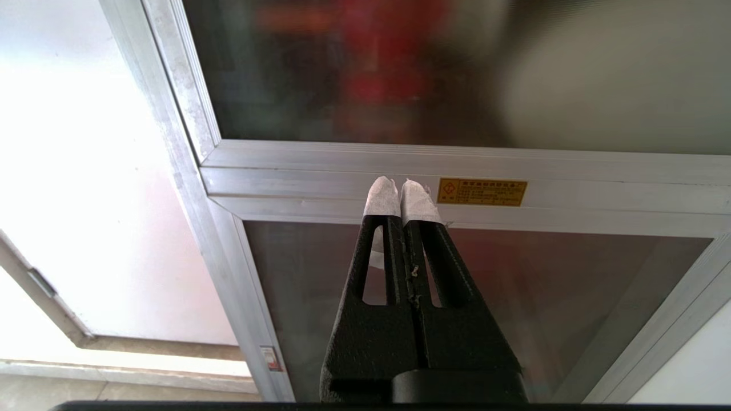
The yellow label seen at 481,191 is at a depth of 15.7 inches.
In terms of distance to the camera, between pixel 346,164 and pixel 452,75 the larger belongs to pixel 346,164.
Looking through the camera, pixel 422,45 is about 12.4 inches away.
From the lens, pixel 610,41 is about 11.9 inches away.
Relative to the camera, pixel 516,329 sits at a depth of 21.9 inches.
